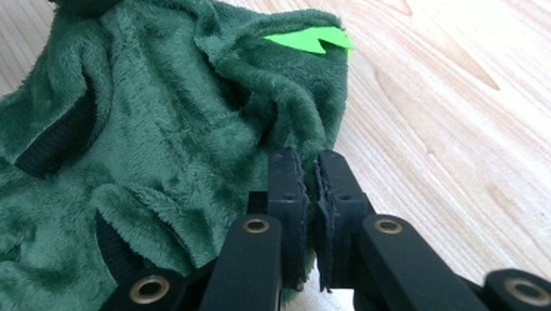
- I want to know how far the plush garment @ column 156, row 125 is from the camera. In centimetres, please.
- 11.5 cm
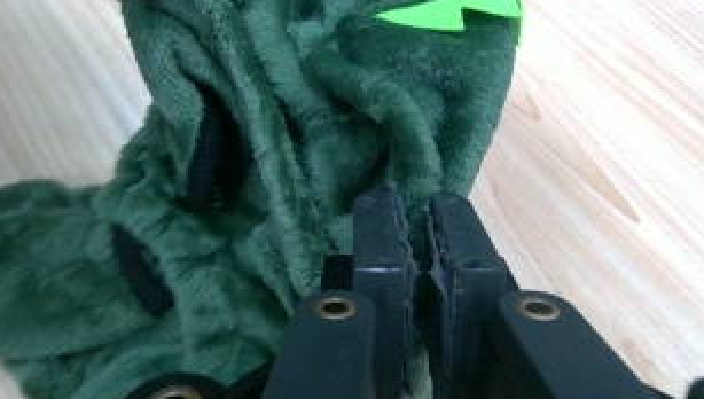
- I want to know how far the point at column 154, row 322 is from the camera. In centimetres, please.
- 16.8 cm
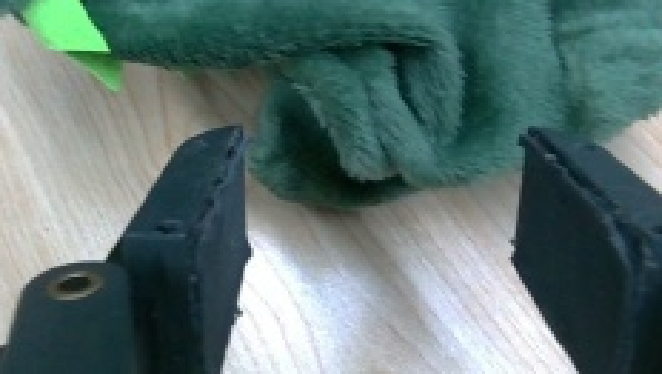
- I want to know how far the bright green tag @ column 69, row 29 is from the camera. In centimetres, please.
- 11.5 cm
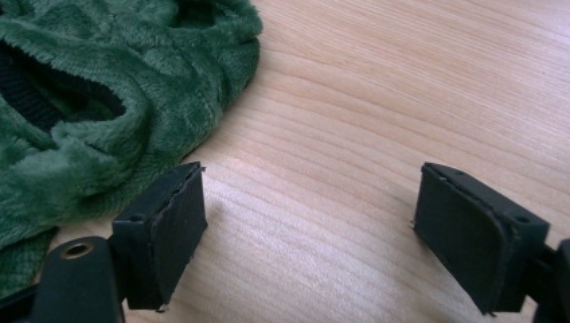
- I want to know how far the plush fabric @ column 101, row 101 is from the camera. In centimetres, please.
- 10.5 cm
